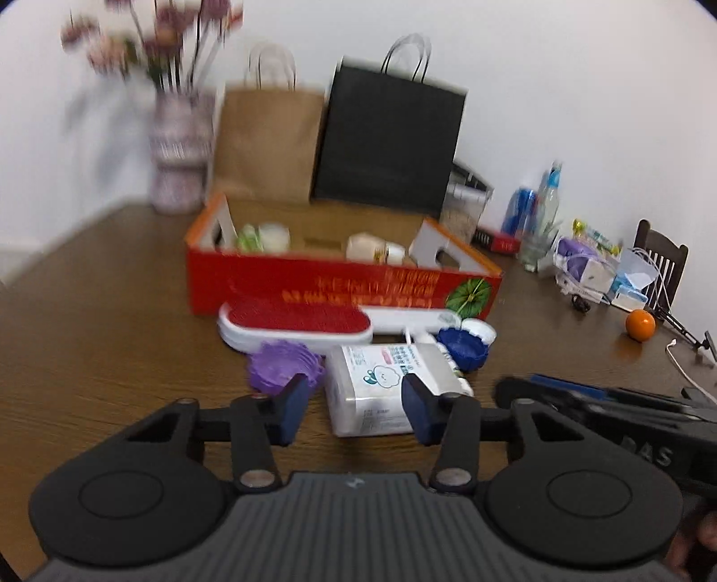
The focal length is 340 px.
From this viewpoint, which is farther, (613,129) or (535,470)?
(613,129)

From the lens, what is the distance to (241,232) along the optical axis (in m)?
0.48

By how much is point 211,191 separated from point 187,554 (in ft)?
2.25

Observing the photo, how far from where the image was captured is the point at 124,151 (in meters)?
0.57

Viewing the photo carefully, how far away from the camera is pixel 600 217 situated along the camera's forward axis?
0.84 m

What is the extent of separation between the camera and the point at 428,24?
0.54 metres

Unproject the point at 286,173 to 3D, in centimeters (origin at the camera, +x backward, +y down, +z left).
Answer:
(-60.1, -24.0, 13.5)

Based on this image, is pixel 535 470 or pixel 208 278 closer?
pixel 535 470

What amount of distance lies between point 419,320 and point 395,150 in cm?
39.5

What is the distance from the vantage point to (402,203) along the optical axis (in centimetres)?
63.3

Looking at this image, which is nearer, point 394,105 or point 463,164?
point 394,105

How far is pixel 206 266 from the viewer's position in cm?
26.6

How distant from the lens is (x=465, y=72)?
0.61m

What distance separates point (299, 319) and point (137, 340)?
14.7 centimetres

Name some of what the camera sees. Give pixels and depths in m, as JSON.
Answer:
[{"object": "tissue pack", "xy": [381, 387], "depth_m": 0.200}]

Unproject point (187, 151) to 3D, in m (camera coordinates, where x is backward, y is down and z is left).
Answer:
(-0.515, -0.270, 0.311)

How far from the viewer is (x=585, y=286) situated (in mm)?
582

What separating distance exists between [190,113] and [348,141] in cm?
29.9
